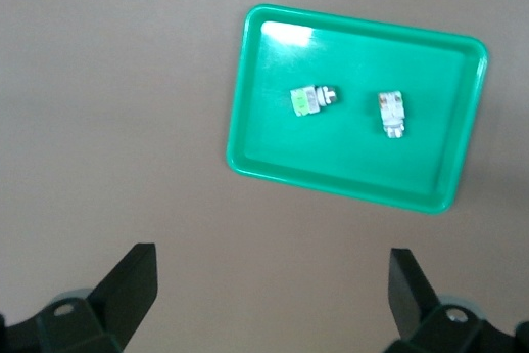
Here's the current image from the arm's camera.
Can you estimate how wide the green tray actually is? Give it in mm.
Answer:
337 mm
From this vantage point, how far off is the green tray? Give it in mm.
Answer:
597 mm
